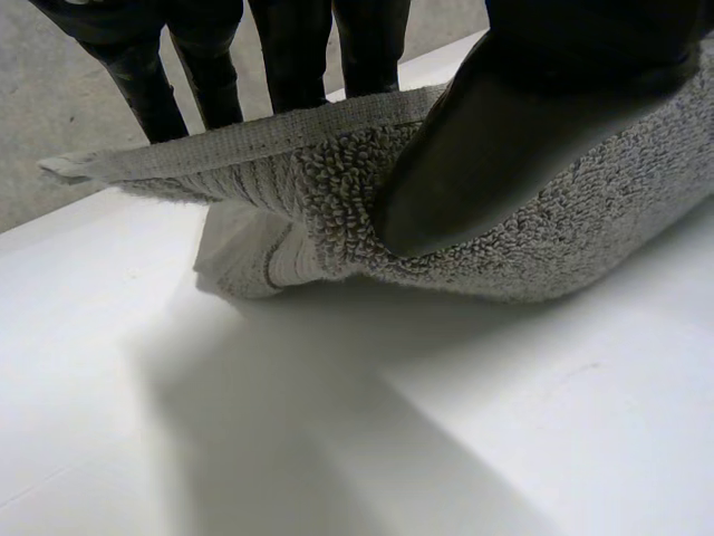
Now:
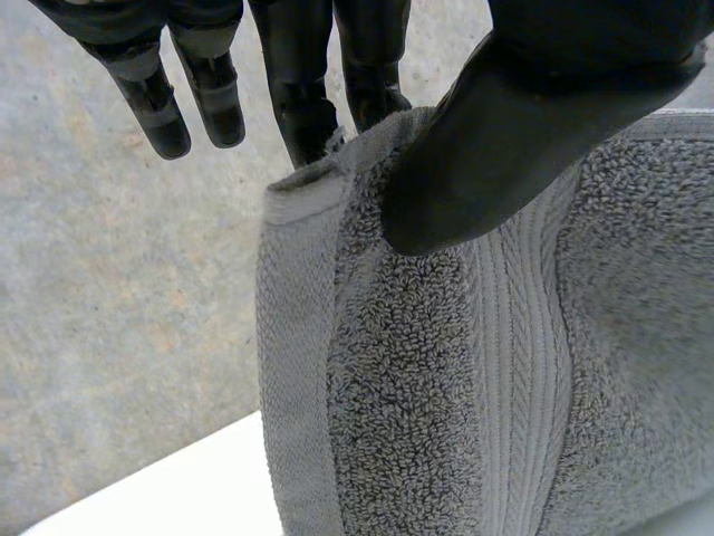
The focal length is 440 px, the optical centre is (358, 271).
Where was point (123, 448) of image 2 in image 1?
out of view
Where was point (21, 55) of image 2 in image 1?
out of view
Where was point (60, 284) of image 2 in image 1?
out of view
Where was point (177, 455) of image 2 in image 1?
[9, 232]
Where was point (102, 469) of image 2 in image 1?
out of view
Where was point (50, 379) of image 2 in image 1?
out of view
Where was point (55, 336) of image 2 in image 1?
out of view
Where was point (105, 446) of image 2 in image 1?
out of view
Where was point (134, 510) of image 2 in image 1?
out of view
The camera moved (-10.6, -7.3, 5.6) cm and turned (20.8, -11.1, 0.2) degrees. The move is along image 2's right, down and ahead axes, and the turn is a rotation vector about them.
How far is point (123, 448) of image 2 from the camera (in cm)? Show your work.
Same point in image 1: out of view, so can't triangulate
Depth by eye ≈ 57.2 cm
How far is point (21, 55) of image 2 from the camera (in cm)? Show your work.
Same point in image 1: out of view, so can't triangulate
Depth by eye ≈ 51.8 cm
